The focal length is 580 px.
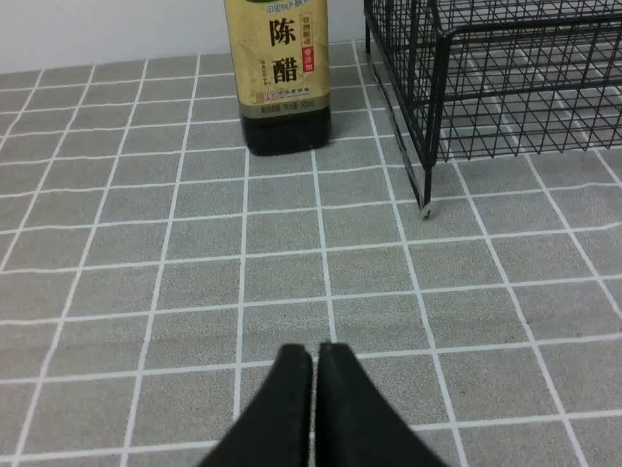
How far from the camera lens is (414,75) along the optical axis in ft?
1.229

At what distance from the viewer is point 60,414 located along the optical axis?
27.4 cm

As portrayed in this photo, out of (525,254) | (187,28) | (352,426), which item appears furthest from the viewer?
(187,28)

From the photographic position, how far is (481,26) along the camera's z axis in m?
0.293

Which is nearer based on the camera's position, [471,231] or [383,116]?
[471,231]

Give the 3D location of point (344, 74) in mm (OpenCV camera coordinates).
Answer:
(29, -139, 515)

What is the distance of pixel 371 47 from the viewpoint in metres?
0.548

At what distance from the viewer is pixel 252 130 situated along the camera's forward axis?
1.337 feet

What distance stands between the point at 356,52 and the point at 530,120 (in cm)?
18.4

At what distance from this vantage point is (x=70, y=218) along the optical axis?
0.386 metres

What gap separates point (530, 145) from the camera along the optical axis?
0.411m

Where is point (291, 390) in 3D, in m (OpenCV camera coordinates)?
(-0.003, 0.025, 0.093)

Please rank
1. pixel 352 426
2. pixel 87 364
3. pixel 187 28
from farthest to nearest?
pixel 187 28, pixel 87 364, pixel 352 426

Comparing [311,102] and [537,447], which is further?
[311,102]

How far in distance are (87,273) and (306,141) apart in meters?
0.175

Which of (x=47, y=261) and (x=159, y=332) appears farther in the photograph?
(x=47, y=261)

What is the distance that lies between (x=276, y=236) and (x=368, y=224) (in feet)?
0.188

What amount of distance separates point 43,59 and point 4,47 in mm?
34

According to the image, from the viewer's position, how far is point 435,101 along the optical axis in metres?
0.312

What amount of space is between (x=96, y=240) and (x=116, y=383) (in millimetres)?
115

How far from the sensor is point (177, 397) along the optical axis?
277 millimetres

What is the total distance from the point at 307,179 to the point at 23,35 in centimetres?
32.9

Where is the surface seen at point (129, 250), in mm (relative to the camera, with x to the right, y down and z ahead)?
(-112, 10, 359)
